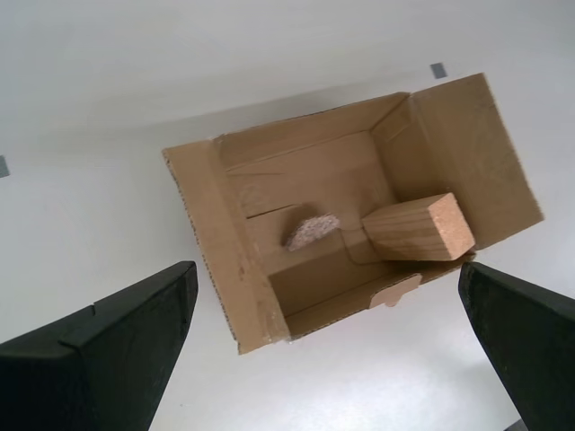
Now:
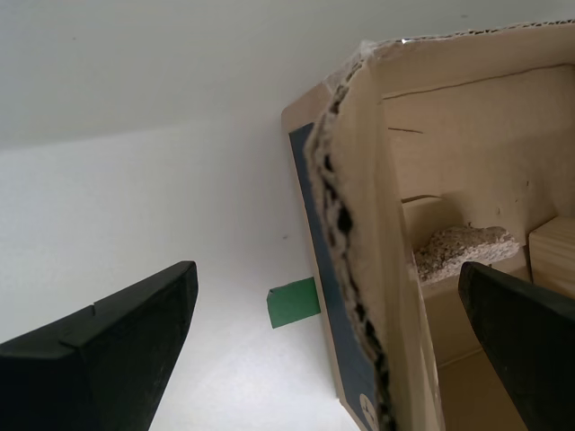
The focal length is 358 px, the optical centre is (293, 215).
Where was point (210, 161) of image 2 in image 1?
[174, 199]
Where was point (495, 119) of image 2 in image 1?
[327, 162]
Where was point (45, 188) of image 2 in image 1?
[97, 219]
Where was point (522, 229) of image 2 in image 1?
[357, 217]
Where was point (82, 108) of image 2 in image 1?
[113, 182]
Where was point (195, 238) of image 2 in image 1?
[169, 238]
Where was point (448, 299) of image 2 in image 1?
[319, 261]
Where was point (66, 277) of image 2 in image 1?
[107, 262]
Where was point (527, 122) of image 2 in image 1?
[347, 161]
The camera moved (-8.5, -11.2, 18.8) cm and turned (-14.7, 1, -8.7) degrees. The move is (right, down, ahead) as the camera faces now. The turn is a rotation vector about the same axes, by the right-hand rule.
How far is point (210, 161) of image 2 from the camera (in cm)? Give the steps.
Match in image 1: (174, 199)
Lens distortion: small
With the camera's turn undone = (174, 199) rotated by (14.7, -1, 8.7) degrees = (172, 84)
Disparity in y = 84 - 161 = -77 px
Pixels from centre = 84 - 215 = -131 px
Depth = (focal length * move down - pixels from centre * move ahead) / disparity = (358 * (-11.2) - (-131) * 18.8) / (-77) = (-4009.6 - (-2462.8)) / (-77) = -1546.8 / (-77) = 20.1 cm
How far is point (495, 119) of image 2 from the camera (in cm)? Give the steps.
Match in image 1: (327, 162)
Lens distortion: small
With the camera's turn undone = (327, 162) rotated by (14.7, -1, 8.7) degrees = (338, 69)
Disparity in x = 338 - 495 = -157 px
Pixels from centre = 338 - 293 = 45 px
Depth = (focal length * move right - pixels from centre * move ahead) / disparity = (358 * (-8.5) - 45 * 18.8) / (-157) = (-3043 - 846) / (-157) = -3889 / (-157) = 24.8 cm
